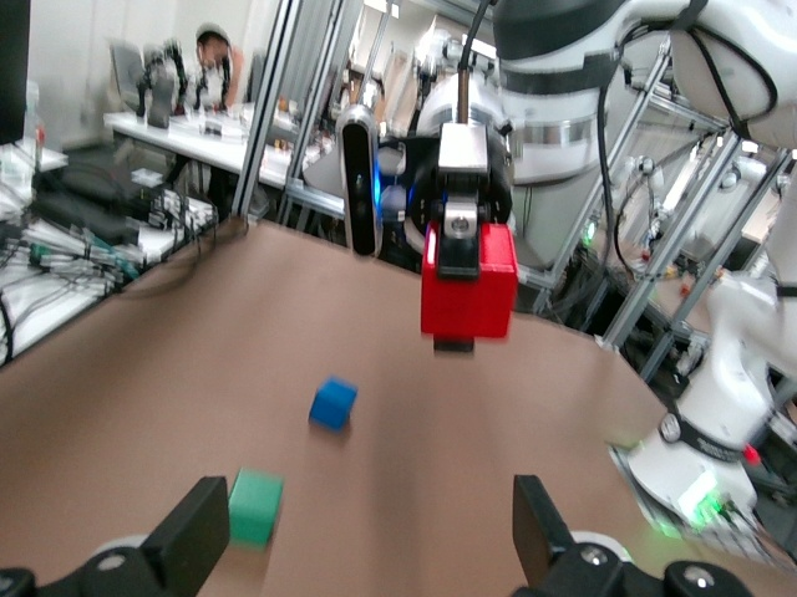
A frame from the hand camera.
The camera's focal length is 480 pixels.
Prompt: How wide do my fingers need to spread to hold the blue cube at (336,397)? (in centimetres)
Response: Approximately 5.3 cm.

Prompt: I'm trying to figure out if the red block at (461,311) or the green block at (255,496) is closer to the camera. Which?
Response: The red block.

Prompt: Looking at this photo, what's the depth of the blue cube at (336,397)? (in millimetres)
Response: Approximately 685 mm.

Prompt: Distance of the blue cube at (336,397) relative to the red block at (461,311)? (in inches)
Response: Approximately 16.0 in.

